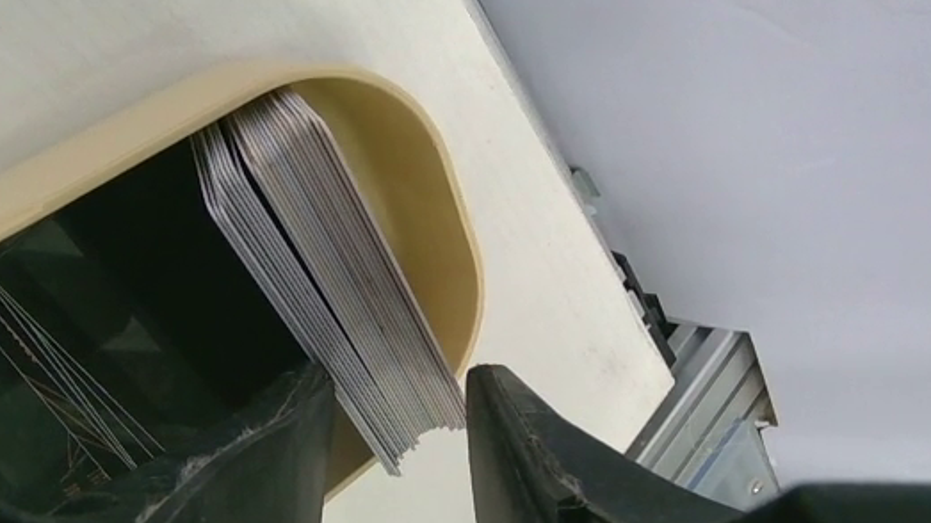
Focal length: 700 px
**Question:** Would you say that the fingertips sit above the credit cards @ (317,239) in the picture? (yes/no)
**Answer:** no

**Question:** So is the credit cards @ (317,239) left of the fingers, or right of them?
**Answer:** left

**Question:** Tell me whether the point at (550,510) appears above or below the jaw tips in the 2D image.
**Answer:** below

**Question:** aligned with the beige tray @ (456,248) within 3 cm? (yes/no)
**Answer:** yes

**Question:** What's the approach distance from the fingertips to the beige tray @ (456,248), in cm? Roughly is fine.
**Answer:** 4

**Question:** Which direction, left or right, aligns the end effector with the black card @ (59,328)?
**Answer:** left

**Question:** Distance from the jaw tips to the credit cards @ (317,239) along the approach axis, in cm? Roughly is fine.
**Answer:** 2

